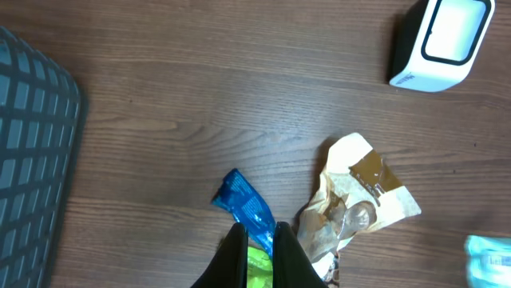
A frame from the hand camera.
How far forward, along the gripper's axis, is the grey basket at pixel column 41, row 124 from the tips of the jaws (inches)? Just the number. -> 7.0
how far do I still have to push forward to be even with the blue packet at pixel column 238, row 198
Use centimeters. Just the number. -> 22.0
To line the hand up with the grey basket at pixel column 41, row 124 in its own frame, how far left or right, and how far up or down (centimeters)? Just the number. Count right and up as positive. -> [-22.3, -2.6]
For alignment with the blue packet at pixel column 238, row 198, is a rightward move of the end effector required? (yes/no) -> No
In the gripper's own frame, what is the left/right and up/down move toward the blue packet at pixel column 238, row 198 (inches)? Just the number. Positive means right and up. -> [-1.0, -6.0]
